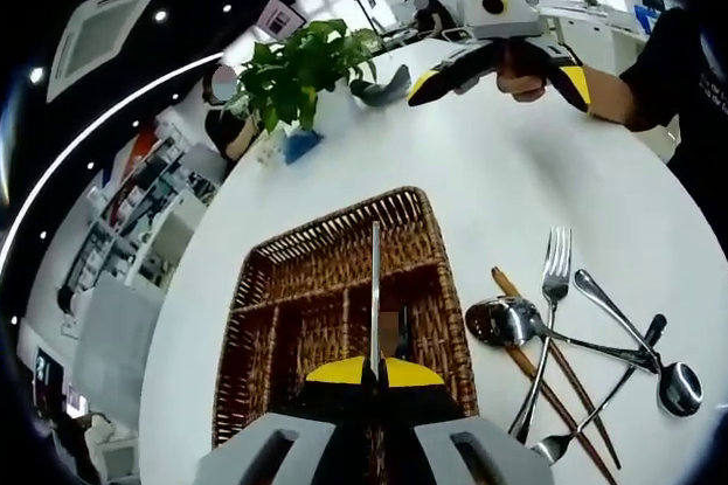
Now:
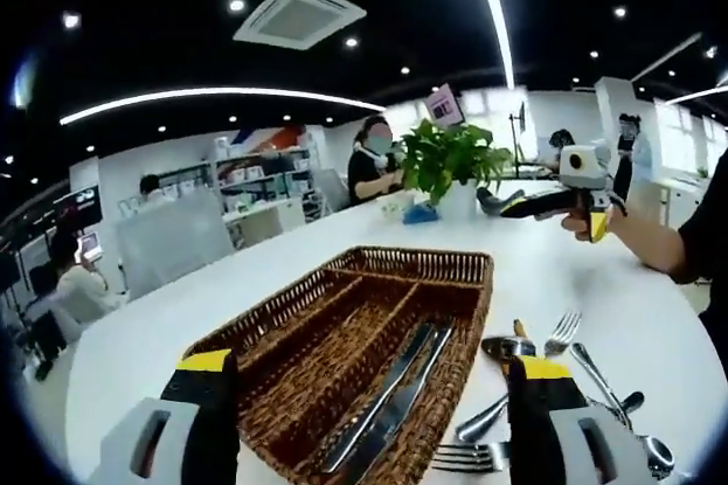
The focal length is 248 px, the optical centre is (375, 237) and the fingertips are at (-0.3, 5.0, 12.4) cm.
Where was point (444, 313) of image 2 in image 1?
[400, 299]
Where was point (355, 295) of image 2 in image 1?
[287, 330]
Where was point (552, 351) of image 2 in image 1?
[555, 299]
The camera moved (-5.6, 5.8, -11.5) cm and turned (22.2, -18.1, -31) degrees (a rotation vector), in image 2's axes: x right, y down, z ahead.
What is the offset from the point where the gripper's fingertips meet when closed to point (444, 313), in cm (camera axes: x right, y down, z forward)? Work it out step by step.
Match in image 1: (400, 299)
Lens distortion: small
Without the rotation = (400, 299) rotated by (-22.2, 18.1, 31) degrees = (417, 454)
Shift in y = 454 − 313 = 141 px
Pixels from centre = 454 − 237 = 217 px
Depth = (focal length × move down − pixels from centre × move ahead) / shift = (248 × 5.8 − 217 × (-11.5)) / 141 = (1438.4 − (-2495.5)) / 141 = 3933.9 / 141 = 27.9 cm
Right of the camera ≈ 8.2 cm
Down from the camera ≈ 9.1 cm
Offset = (right, down, depth) − fingertips = (8.2, 9.1, 27.9) − (-0.3, 5.0, 12.4) = (8.5, 4.1, 15.5) cm
Between the fingers? no
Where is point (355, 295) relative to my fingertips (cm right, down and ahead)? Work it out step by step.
Match in image 1: (287, 330)
Lens distortion: small
Without the rotation = (287, 330) rotated by (-22.2, 18.1, 31) degrees = (292, 393)
Shift in y = 393 − 295 = 98 px
Pixels from centre = 393 − 237 = 156 px
Depth = (focal length × move down − pixels from centre × move ahead) / shift = (248 × 5.8 − 156 × (-11.5)) / 98 = (1438.4 − (-1794)) / 98 = 3232.4 / 98 = 33.0 cm
Right of the camera = (x − centre x) × depth / focal length = (355 − 375) × 33.0 / 248 = -2.7 cm
Down from the camera = (y − centre y) × depth / focal length = (295 − 237) × 33.0 / 248 = 7.7 cm
Offset = (right, down, depth) − fingertips = (-2.7, 7.7, 33.0) − (-0.3, 5.0, 12.4) = (-2.4, 2.7, 20.6) cm
Between the fingers? no
